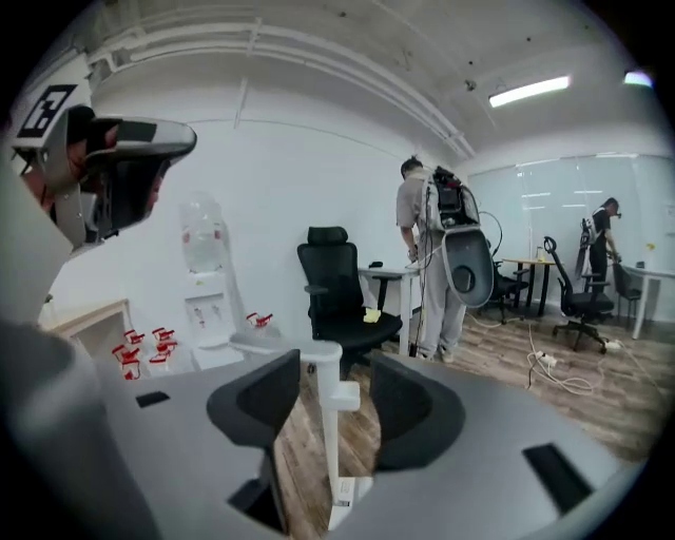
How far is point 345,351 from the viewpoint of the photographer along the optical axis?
76.4 centimetres

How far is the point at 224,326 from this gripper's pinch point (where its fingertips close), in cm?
100.1

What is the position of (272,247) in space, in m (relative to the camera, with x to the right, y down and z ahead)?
(-0.503, -0.183, 1.158)

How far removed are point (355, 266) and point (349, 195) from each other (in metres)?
0.710

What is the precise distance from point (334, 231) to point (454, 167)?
11.457 ft

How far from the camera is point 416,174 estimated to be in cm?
95.9

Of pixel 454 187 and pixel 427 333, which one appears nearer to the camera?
pixel 454 187

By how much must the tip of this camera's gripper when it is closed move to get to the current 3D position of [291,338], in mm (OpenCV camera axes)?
(-392, 516, 1163)

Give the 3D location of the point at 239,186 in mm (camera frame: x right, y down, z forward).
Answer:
(-733, -634, 992)

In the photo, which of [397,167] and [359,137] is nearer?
[359,137]

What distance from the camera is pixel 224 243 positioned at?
36.28 inches

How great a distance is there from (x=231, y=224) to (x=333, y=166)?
1.050m

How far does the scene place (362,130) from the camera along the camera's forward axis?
1.497 metres

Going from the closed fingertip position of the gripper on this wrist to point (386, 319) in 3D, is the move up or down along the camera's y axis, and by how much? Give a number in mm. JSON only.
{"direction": "down", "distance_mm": 261}

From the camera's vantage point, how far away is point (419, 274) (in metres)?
1.138

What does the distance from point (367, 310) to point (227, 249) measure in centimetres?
108.7

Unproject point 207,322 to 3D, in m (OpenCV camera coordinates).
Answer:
(-0.767, 0.298, 0.753)

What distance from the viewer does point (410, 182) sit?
0.942 metres

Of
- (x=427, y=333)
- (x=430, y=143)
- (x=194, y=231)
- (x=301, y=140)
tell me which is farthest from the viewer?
(x=430, y=143)

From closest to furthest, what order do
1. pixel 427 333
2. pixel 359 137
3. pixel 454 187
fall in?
pixel 454 187 → pixel 427 333 → pixel 359 137

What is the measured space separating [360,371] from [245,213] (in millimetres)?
1456

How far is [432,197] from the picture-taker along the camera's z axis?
2.728 ft

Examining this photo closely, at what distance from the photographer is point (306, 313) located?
1327 millimetres

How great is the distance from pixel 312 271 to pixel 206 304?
730 millimetres

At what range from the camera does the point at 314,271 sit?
1.182 metres

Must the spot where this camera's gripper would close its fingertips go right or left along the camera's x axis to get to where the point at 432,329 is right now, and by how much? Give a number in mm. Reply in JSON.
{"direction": "right", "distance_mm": 671}

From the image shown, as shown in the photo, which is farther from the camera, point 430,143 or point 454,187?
point 430,143
